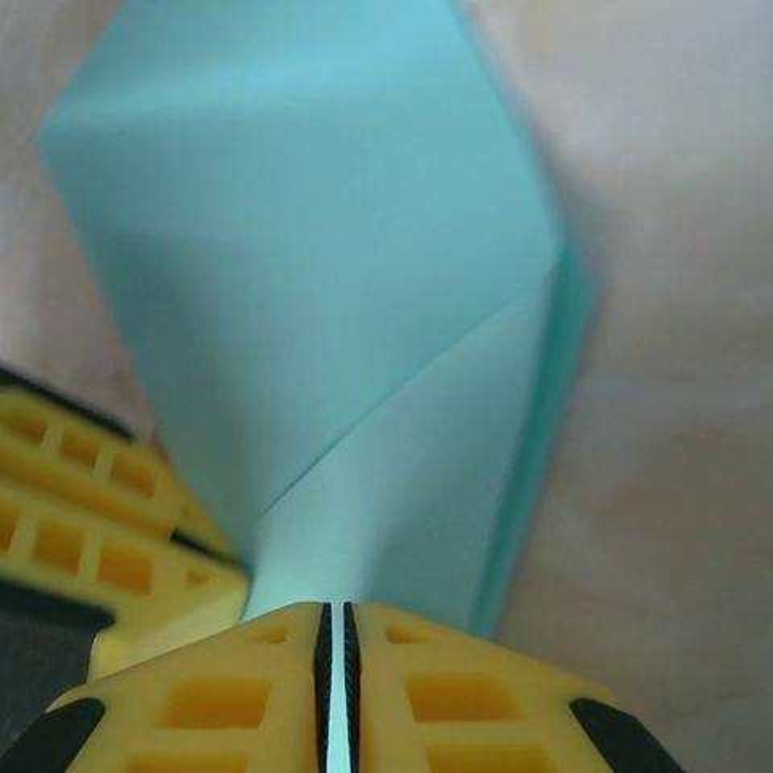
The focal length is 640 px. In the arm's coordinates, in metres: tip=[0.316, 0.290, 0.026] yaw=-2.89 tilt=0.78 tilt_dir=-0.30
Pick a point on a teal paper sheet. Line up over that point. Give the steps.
Teal paper sheet: at (308, 197)
Spot straight below the gripper: (395, 602)
Offset right in the picture ≈ -0.017 m
Offset up in the picture ≈ 0.069 m
Picture right, in the arm's axes = (cos(yaw), sin(yaw)) = (cos(-2.89), sin(-2.89)) = (-0.969, -0.249)
Picture up, in the arm's axes = (-sin(yaw), cos(yaw)) = (0.249, -0.969)
Move = offset right × picture right + offset up × picture up = -0.017 × (-0.969, -0.249) + 0.069 × (0.249, -0.969) = (0.034, -0.063) m
Target = tip + move = (0.316, 0.290) + (0.034, -0.063) = (0.350, 0.227) m
Length of the move = √(0.034² + (-0.063)²) = 0.072 m
Lined up to begin with (within 0.02 m)? 0.072 ≥ 0.02, so no
